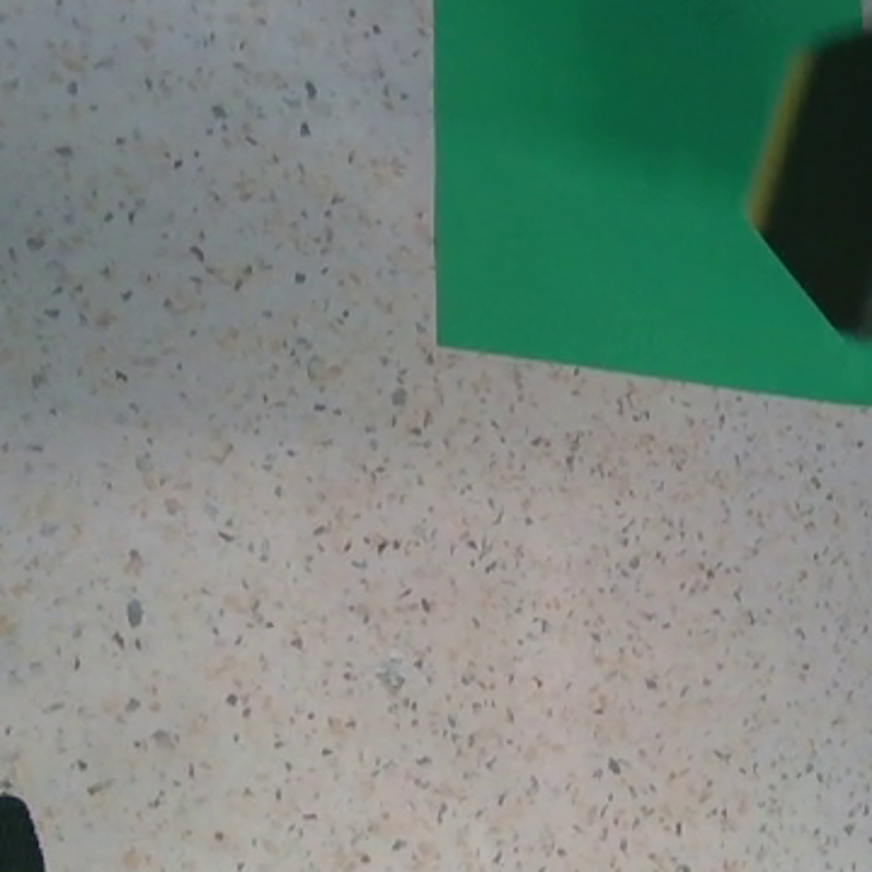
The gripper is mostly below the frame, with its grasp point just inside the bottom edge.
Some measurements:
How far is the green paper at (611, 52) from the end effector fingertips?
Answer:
Close to 10.9 in.
